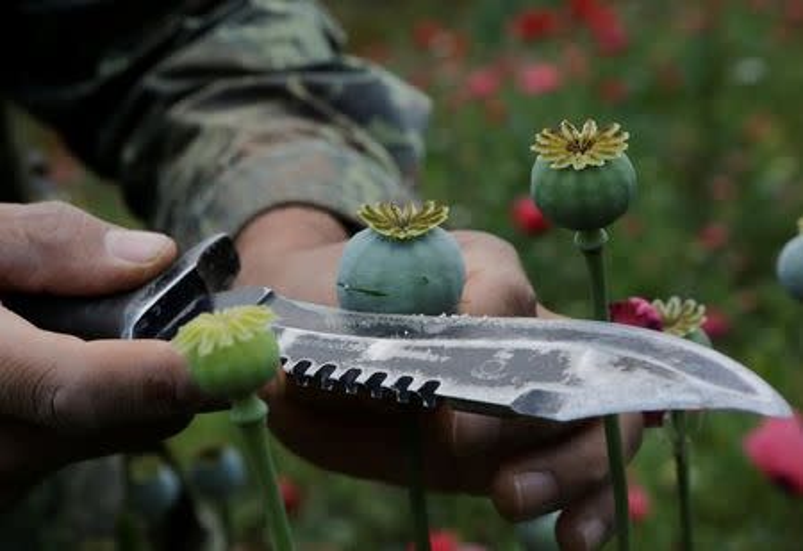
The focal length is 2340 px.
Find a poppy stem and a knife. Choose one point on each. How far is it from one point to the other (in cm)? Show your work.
Poppy stem: pixel (682, 480), depth ≈ 89.0 cm
Knife: pixel (430, 348), depth ≈ 79.0 cm
Offset in the image plane ≈ 11.1 cm
Depth offset = 89.0 - 79.0 = 10.0 cm
Total distance = sqrt(offset in the image plane^2 + depth offset^2) = sqrt(11.1^2 + 10.0^2) = 14.9 cm
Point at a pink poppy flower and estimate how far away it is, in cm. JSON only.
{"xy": [636, 312], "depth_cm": 86.2}
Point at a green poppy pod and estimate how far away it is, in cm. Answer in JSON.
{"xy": [402, 263], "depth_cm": 79.3}
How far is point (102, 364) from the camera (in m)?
0.845
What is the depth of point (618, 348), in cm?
74.0
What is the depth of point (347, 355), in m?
0.806
